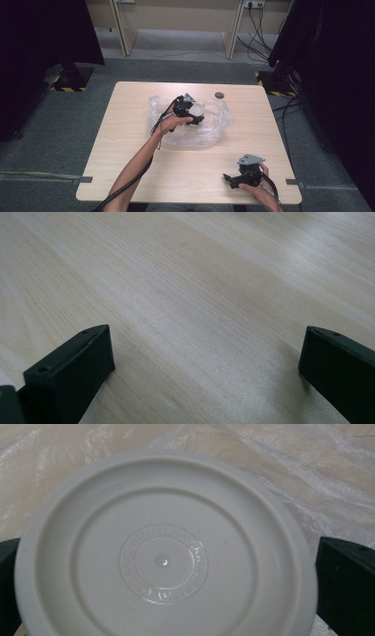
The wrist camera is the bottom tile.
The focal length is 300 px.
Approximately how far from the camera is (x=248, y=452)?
0.20 meters

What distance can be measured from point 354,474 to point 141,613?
6.36 inches

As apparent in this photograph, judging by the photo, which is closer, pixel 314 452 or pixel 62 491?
pixel 62 491

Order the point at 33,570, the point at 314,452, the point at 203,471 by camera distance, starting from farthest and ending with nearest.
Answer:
the point at 314,452, the point at 203,471, the point at 33,570

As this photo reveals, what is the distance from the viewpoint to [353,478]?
185 millimetres

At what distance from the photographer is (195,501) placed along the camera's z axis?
0.10 meters

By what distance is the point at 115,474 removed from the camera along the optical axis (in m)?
0.10

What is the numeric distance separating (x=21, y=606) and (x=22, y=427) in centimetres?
21.2

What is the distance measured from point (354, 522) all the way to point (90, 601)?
16.2 cm

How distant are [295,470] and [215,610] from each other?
5.39 inches

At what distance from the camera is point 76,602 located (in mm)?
73

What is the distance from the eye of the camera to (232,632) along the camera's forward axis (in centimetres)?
7.5

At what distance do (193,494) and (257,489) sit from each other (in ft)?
0.06

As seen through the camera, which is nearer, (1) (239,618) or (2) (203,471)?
(1) (239,618)

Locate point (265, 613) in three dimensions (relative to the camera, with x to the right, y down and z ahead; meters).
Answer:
(0.019, 0.021, 0.077)

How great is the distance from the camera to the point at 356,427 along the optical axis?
11.10 inches

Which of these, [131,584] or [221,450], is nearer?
[131,584]

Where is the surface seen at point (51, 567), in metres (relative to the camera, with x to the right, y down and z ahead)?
(-0.036, 0.010, 0.075)

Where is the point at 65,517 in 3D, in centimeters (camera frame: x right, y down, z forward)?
(-3.6, -0.4, 8.4)

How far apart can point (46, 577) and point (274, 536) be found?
6.4cm

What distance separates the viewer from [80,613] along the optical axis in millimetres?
72

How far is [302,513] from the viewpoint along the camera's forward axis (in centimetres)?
18.7

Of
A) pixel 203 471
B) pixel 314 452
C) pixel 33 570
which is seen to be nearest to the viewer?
pixel 33 570
